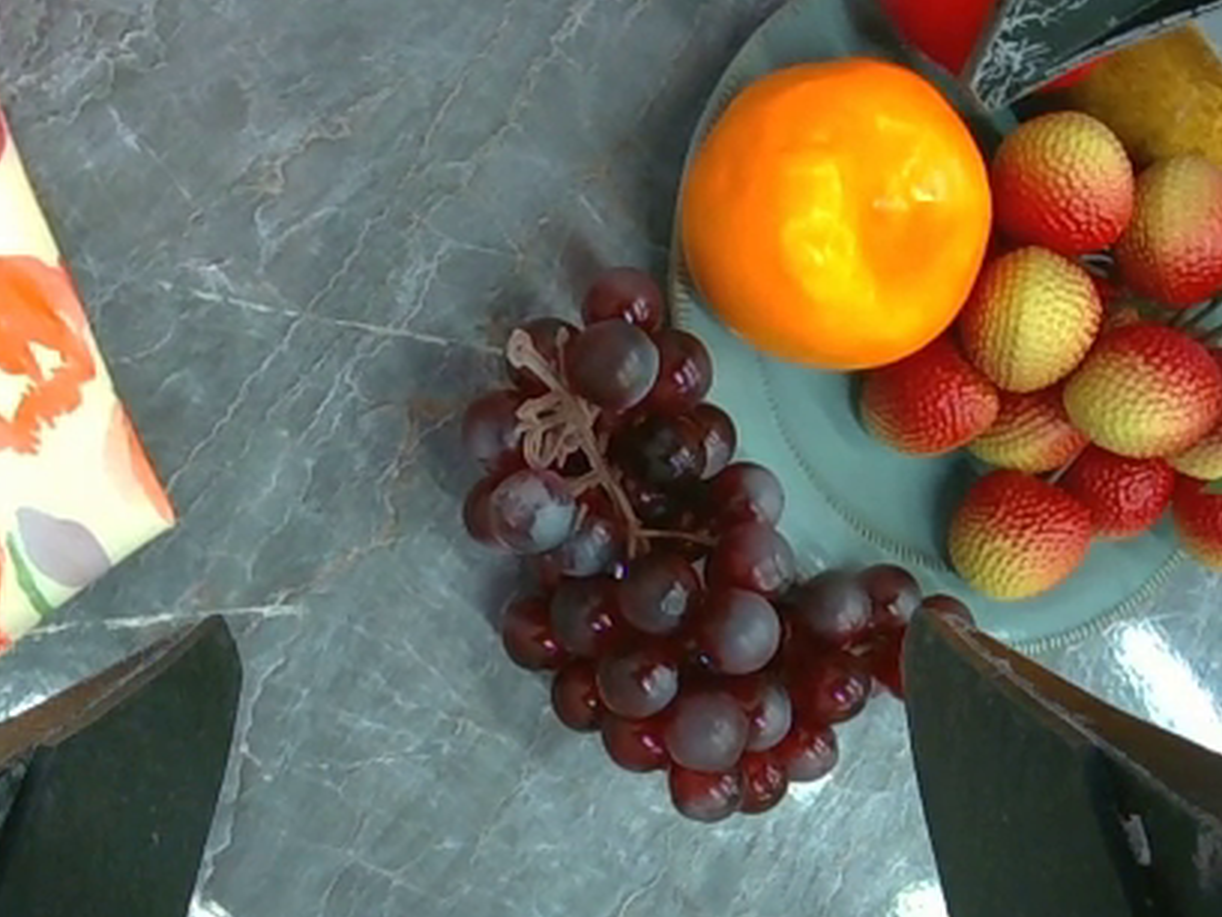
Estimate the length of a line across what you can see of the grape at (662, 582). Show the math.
Real size ~ 1.9 cm
Opposite edges: (635, 624), (678, 559)
Apparent size = sqrt((678 - 635)**2 + (624 - 559)**2) = 78 px
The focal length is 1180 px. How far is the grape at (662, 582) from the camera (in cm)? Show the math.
Depth = focal length * real size / apparent size = 1180 * 1.9 / 78 = 28.7 cm
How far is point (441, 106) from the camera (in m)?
0.32
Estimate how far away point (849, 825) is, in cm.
37.1
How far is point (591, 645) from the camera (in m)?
0.29
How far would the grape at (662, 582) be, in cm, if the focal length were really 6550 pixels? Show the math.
Depth = focal length * real size / apparent size = 6550 * 1.9 / 78 = 159.6 cm
